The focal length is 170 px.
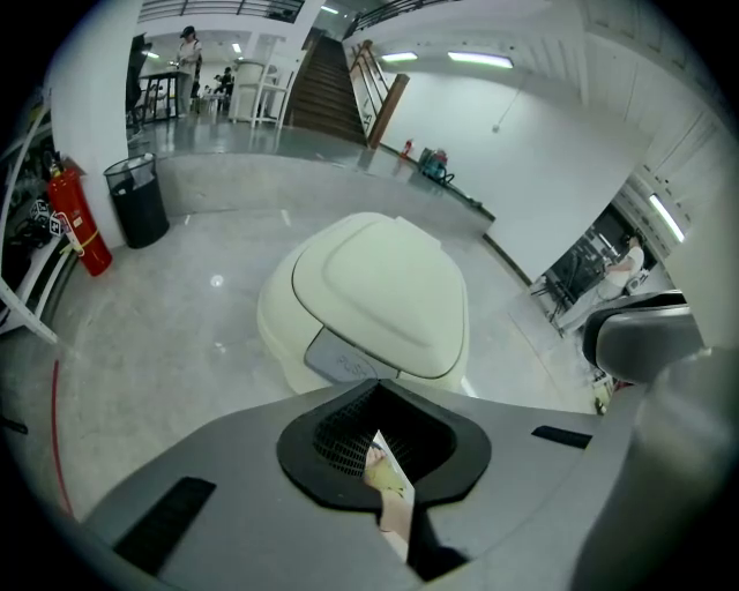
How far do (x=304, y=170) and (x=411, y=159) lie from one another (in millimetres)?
3443

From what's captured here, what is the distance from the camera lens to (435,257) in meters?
0.26

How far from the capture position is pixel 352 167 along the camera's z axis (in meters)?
0.89

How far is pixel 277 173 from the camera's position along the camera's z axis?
2.267 feet

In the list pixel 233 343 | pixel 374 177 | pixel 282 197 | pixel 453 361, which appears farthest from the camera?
pixel 374 177

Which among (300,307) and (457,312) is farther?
(457,312)

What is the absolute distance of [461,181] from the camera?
2506 mm

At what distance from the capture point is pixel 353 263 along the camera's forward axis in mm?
166

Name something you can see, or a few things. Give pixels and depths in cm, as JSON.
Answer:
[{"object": "trash bin", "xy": [377, 287], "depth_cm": 15.7}]

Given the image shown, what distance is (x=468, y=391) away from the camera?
610mm

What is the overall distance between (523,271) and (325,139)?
3053 millimetres

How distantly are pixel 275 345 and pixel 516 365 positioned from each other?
1.24 m

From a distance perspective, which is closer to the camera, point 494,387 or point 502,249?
point 494,387

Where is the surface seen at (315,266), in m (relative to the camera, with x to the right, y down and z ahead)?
(-0.051, -0.025, 0.147)

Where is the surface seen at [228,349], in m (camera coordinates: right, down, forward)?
(-0.400, 0.150, 0.383)

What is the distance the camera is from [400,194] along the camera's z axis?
1.16m

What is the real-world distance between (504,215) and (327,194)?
259.1 centimetres

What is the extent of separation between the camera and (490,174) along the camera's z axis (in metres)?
2.12
